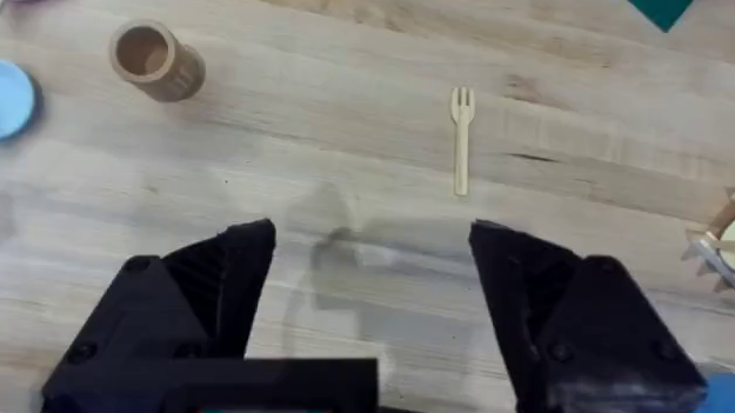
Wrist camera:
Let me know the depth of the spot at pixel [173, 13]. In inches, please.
About 17.1 inches from the camera.

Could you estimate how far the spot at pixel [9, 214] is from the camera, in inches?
Depth: 16.4 inches.

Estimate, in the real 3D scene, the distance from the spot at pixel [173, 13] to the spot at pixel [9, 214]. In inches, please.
Around 9.9 inches, point to point.

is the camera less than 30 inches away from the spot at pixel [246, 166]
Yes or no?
yes

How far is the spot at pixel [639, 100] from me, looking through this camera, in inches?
Estimated at 18.1 inches.

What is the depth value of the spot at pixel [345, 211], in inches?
About 17.2 inches.

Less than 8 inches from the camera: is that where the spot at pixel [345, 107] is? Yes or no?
no

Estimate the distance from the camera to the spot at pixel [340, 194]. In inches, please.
Roughly 17.2 inches.

